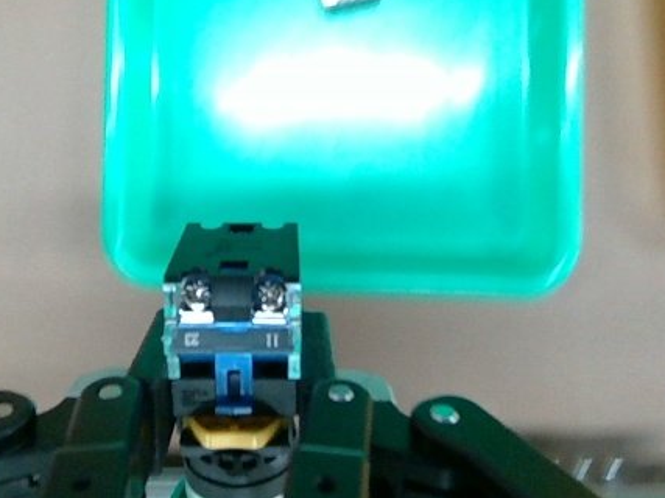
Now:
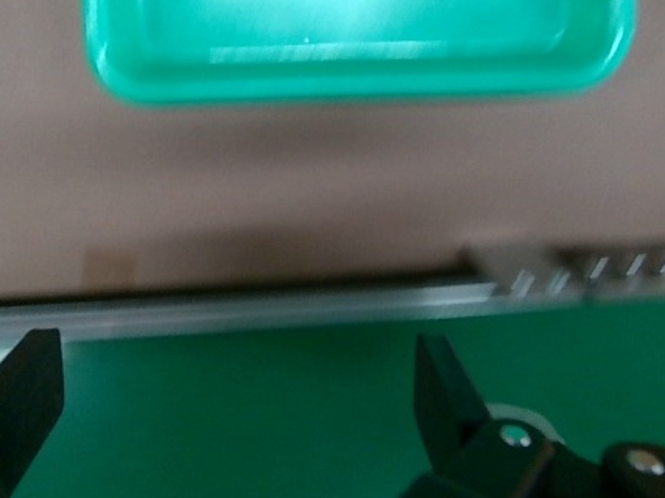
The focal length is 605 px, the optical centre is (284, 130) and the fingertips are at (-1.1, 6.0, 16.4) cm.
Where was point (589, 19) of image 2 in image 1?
[543, 229]
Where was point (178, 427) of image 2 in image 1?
out of view
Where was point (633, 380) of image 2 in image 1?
out of view
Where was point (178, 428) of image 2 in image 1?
out of view
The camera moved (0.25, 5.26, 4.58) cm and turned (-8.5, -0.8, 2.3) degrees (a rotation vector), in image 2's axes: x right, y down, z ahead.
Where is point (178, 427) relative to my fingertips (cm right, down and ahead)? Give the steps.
In image 1: out of view, so can't triangulate
Depth by eye ≈ 26.3 cm
Right of the camera = (x - centre x) × depth / focal length = (178 - 284) × 26.3 / 605 = -4.6 cm
Down from the camera = (y - centre y) × depth / focal length = (427 - 130) × 26.3 / 605 = 12.9 cm
From the fingertips = (right, down, depth) - fingertips = (-4.6, 12.9, 26.3) - (-1.1, 6.0, 16.4) = (-3.5, 6.9, 9.9) cm
Between the fingers? no
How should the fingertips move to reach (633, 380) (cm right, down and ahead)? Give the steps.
In image 1: out of view, so can't triangulate
Depth by eye ≈ 24.7 cm
Right of the camera ≈ 14.4 cm
Down from the camera ≈ 10.4 cm
From the fingertips = (right, down, depth) - fingertips = (14.4, 10.4, 24.7) - (-1.1, 6.0, 16.4) = (15.5, 4.4, 8.3) cm
Between the fingers? no
